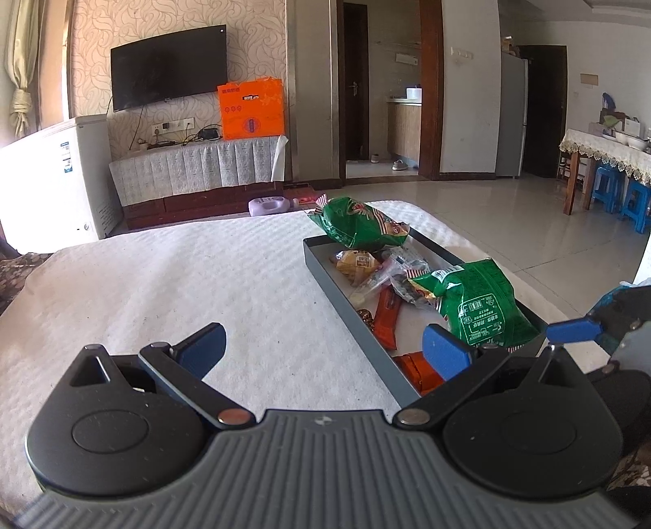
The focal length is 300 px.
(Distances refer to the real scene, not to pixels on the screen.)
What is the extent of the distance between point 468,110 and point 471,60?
0.548 metres

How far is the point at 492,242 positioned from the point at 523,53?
154.92 inches

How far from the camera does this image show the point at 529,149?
3451 millimetres

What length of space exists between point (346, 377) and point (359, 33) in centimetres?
395.1

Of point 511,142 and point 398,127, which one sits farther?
point 398,127

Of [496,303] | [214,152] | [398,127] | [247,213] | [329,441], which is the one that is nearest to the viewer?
[329,441]

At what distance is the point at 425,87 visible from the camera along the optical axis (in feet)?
8.212

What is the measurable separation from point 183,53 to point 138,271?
2083 mm

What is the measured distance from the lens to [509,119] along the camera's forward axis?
106.31 inches

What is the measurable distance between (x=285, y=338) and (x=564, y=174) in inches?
183.19

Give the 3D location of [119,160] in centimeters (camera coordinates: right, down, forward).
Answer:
(-138.0, -63.0, 161.4)

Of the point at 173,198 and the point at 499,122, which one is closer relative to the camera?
the point at 173,198

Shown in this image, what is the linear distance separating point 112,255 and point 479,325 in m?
0.635

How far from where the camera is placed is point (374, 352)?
27.4 centimetres

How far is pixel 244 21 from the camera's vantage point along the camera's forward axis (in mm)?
1759

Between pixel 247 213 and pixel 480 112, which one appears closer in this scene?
pixel 247 213

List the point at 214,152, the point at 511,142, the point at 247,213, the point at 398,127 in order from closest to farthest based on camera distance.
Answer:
1. the point at 214,152
2. the point at 247,213
3. the point at 511,142
4. the point at 398,127

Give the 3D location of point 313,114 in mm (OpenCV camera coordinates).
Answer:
(-95, -1110, 2232)

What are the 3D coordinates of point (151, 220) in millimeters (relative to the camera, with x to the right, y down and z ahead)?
(-1221, -239, 1874)

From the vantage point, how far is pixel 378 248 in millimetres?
399

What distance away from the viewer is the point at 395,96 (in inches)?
137.01

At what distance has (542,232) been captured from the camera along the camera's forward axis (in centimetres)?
172.2

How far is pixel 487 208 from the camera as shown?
6.883 ft
